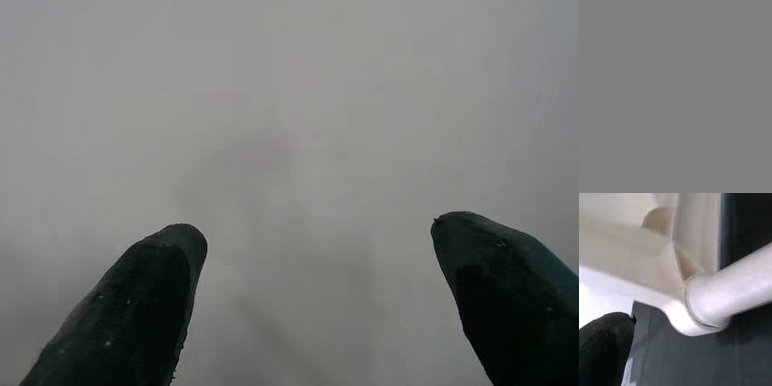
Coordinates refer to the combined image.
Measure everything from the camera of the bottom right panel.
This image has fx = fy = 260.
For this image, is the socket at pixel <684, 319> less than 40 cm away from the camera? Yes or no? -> Yes
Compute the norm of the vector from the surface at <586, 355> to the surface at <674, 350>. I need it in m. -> The estimated distance from the surface at <674, 350> to the surface at <586, 355> is 0.326 m.
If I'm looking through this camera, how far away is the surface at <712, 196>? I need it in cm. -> From the lens, the surface at <712, 196> is about 29.8 cm away.
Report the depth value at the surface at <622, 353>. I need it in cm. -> Looking through the camera, the surface at <622, 353> is about 8.8 cm away.
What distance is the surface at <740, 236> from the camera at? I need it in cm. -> From where the picture was taken, the surface at <740, 236> is about 27.1 cm away.
